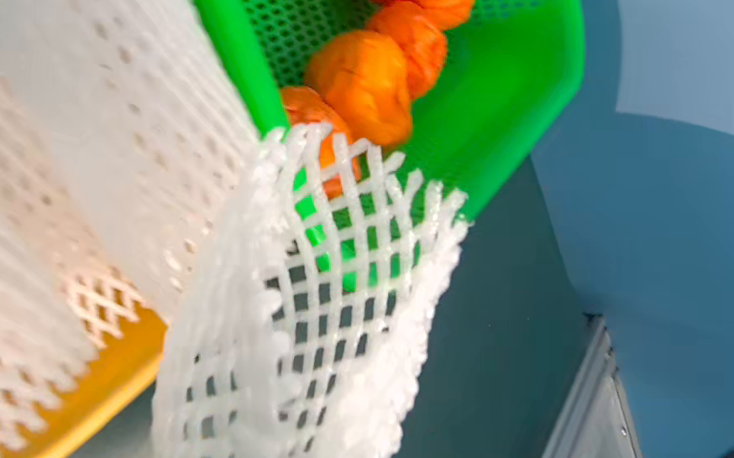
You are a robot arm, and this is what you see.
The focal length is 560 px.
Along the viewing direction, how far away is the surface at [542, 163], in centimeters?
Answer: About 65.4 cm
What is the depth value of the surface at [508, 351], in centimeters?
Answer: About 55.8 cm
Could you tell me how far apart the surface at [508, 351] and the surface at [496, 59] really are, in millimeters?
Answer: About 253 mm
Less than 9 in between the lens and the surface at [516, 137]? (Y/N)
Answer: N
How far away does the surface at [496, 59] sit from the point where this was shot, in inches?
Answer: About 18.6 in
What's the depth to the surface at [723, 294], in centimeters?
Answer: About 63.2 cm
